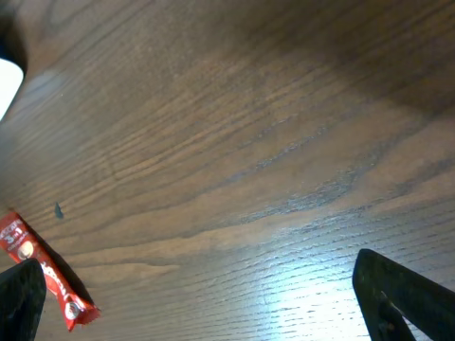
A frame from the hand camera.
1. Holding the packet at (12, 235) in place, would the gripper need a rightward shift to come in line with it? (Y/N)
N
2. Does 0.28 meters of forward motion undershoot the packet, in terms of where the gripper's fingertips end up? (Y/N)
N
